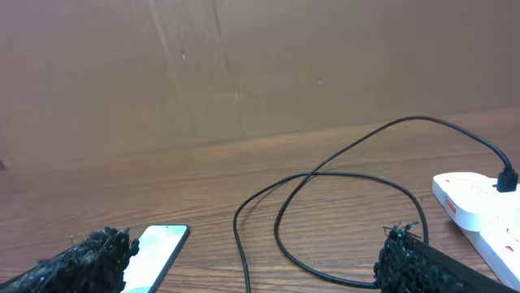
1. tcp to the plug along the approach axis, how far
around 14.8 cm
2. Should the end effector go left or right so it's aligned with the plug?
right
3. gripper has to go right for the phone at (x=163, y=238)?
no
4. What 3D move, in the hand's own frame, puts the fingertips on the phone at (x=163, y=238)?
left: 13.8 cm, down: 21.0 cm and forward: 21.8 cm
